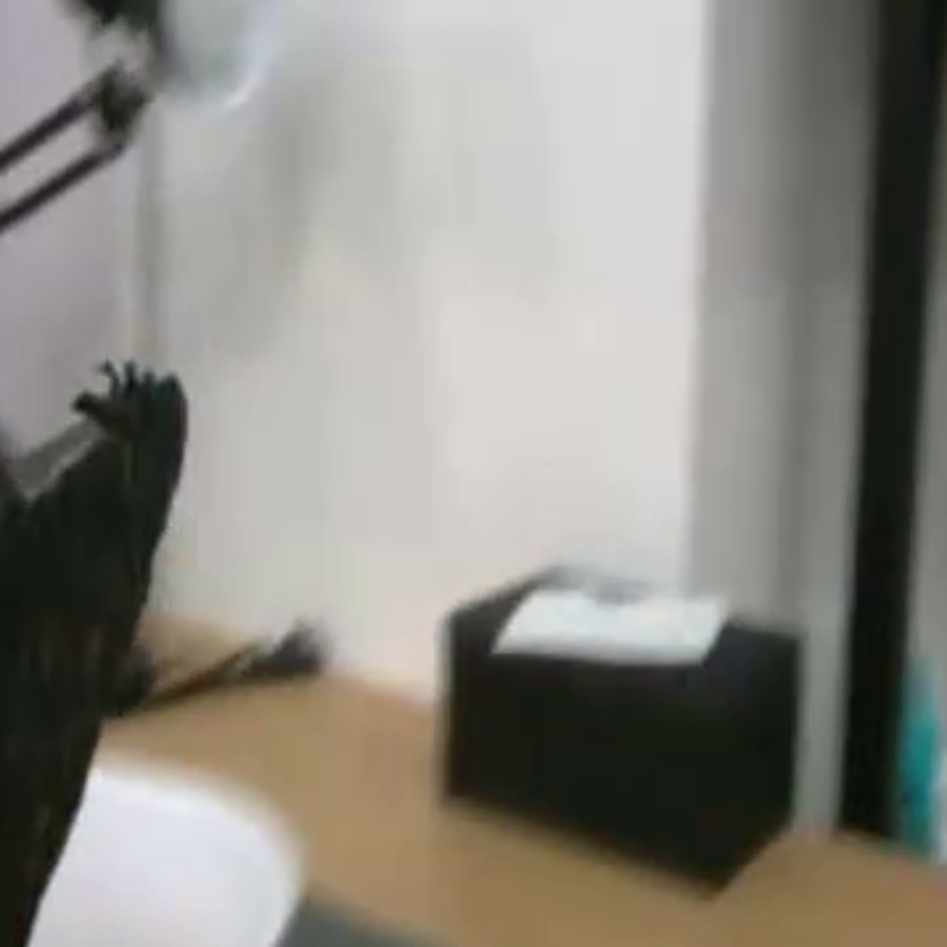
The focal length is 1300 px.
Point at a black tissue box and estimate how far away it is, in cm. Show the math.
Location: (630, 755)
Endpoints: (446, 675), (793, 771)
Size in pixels = √((793 − 446)² + (771 − 675)²) = 360 px
Real size ≈ 21.9 cm
Distance from the camera = focal length × real size ÷ size in pixels = 1300 × 21.9 ÷ 360 = 79.1 cm
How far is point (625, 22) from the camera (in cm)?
86.7
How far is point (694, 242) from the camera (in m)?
0.85
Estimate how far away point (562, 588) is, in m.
0.85
